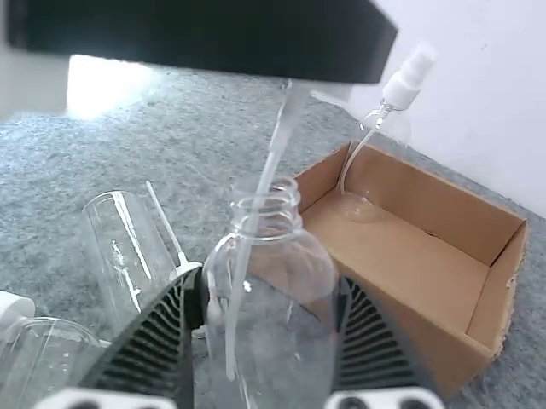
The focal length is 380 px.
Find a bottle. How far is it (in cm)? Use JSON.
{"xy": [285, 336], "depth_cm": 11.8}
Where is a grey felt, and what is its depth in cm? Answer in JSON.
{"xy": [196, 131], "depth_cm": 41.8}
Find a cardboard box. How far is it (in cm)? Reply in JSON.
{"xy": [438, 257], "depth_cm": 33.7}
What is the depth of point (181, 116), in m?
0.43
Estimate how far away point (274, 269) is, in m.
0.11
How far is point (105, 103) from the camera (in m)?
0.43
